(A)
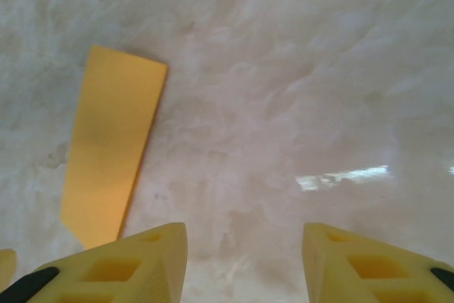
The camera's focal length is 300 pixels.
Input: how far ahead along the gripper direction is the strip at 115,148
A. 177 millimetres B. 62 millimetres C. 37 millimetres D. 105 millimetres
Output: A. 177 millimetres
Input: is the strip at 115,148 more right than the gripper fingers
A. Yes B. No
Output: B. No
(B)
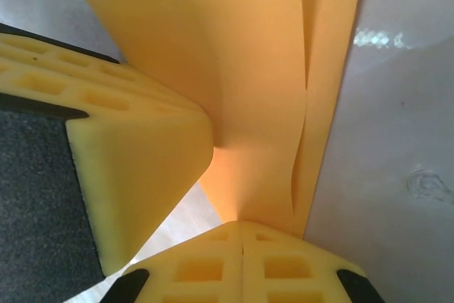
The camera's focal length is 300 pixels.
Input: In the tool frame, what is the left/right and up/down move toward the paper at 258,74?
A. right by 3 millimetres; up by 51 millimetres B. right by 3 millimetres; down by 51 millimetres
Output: A. right by 3 millimetres; up by 51 millimetres
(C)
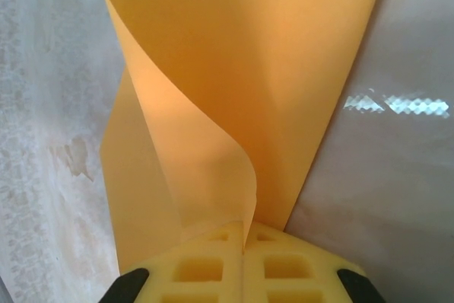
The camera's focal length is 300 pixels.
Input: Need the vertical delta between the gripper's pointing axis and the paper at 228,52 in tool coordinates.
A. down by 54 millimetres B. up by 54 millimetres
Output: B. up by 54 millimetres
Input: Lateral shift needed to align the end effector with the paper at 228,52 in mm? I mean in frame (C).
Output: Left by 5 millimetres
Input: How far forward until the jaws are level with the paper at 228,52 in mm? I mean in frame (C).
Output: 15 millimetres
